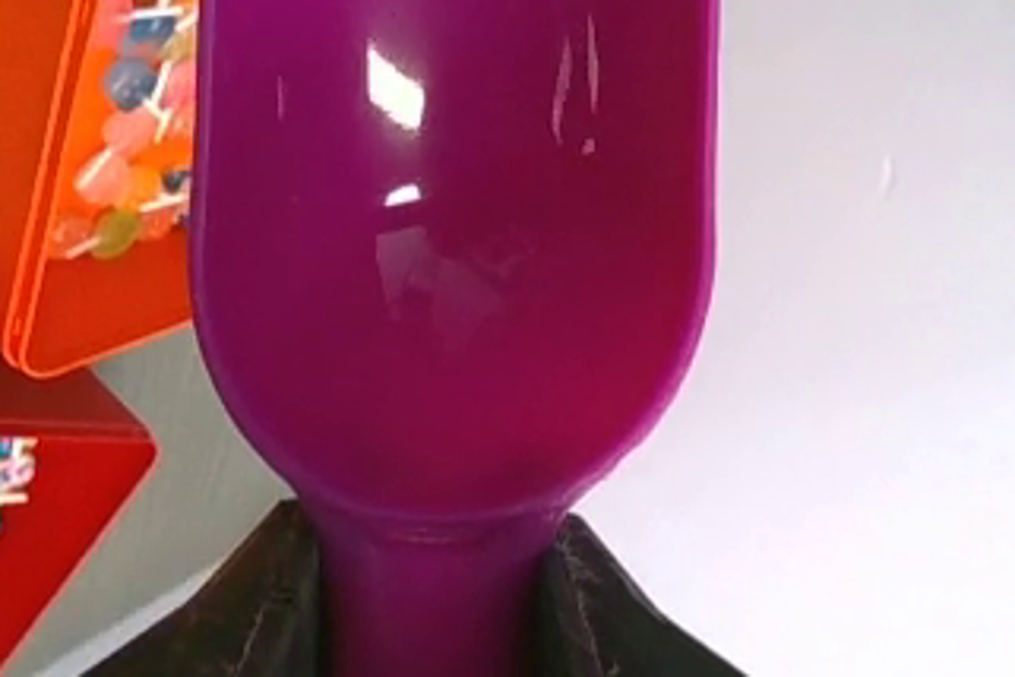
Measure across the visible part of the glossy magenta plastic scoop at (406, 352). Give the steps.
True size ≈ 4.7 cm
Edge pixels: (204, 347), (687, 359)
Size in pixels = √((687 - 204)² + (359 - 347)²) = 483 px
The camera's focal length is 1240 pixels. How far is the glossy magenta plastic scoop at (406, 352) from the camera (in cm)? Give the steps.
Distance = focal length · true size / size in pixels = 1240 · 4.7 / 483 = 12.1 cm
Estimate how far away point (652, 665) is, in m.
0.087
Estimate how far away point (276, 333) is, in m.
0.120
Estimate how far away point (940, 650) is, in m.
0.669
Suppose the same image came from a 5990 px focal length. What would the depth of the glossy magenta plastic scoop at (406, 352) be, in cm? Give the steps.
Distance = focal length · true size / size in pixels = 5990 · 4.7 / 483 = 58.3 cm
